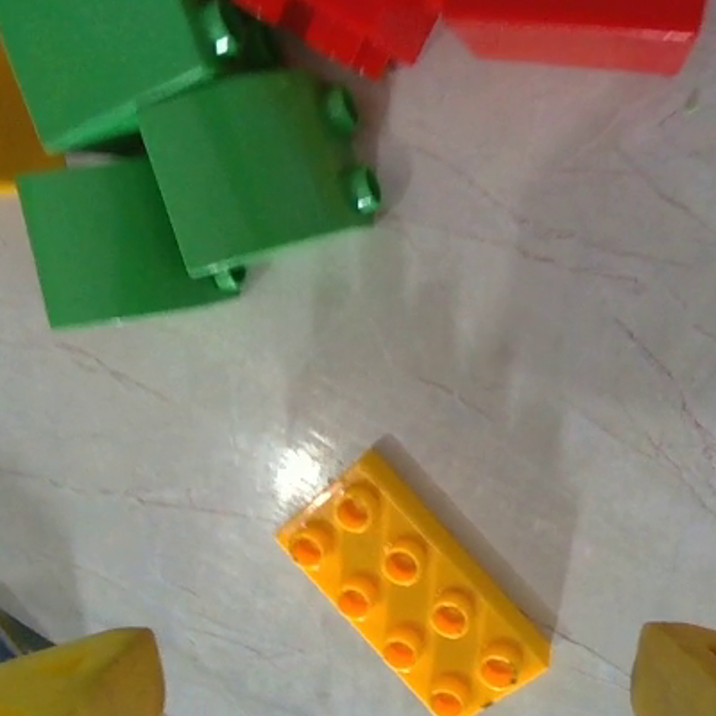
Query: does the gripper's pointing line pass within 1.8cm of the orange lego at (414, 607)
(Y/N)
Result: N
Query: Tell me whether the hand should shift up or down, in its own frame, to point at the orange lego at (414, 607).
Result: down
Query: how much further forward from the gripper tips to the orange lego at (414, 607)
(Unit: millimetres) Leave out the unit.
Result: 57
